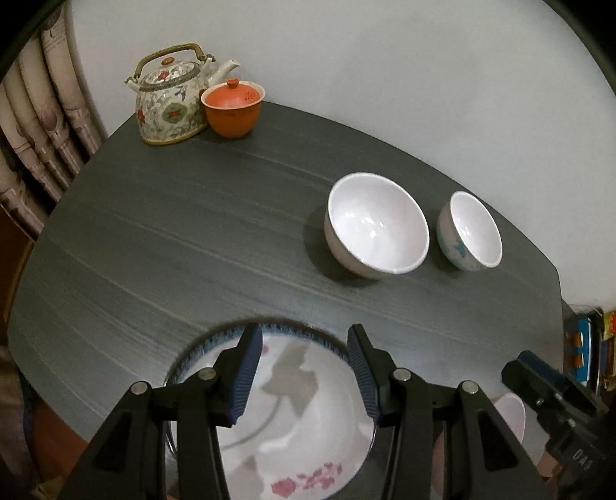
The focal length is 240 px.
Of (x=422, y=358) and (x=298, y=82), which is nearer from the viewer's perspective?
(x=422, y=358)

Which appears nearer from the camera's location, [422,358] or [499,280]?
[422,358]

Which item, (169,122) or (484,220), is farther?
(484,220)

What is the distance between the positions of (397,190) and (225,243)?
0.613 feet

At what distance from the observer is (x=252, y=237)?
0.231m

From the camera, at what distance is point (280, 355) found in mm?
179

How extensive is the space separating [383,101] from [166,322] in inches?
16.37

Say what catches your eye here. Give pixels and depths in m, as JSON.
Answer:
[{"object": "floral teapot", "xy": [169, 104], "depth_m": 0.221}, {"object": "orange lidded cup", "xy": [233, 108], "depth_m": 0.236}, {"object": "dark wood-grain table", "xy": [173, 239], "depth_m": 0.213}]

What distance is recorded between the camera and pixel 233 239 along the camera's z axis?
0.744 feet

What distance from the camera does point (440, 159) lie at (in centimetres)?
35.1

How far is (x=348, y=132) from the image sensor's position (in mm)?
347

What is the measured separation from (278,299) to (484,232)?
31.0 centimetres

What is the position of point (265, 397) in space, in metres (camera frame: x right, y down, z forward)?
(-0.031, 0.104, 0.165)

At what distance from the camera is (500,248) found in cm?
25.2

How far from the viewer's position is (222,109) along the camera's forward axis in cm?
23.3

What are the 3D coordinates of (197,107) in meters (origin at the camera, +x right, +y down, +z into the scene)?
(-0.144, -0.211, 0.245)

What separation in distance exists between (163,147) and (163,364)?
0.280 meters

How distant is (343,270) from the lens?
9.31 inches
